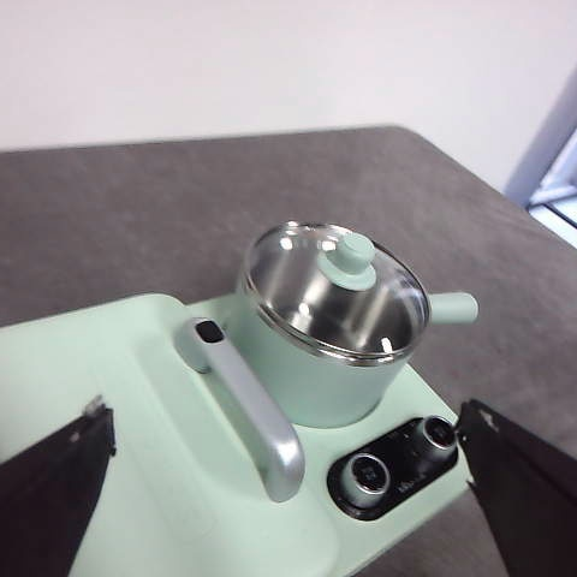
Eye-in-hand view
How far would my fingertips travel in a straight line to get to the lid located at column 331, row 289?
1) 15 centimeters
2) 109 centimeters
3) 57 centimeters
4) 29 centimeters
4)
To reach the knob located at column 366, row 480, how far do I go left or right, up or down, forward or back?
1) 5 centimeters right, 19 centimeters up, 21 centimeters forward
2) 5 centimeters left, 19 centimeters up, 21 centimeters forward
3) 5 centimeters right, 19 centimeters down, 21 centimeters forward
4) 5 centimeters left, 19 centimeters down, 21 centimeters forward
3)
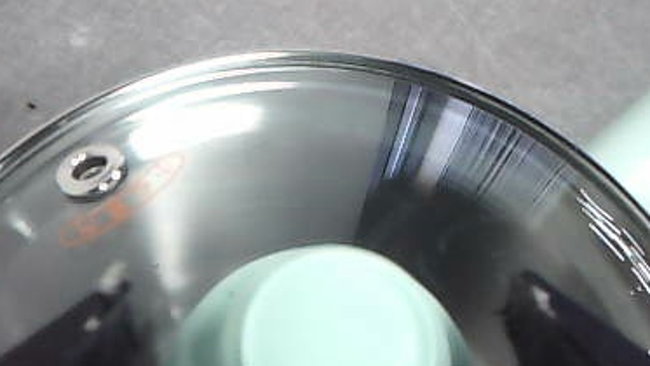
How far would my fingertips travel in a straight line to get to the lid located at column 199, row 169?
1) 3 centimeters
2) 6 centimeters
2)
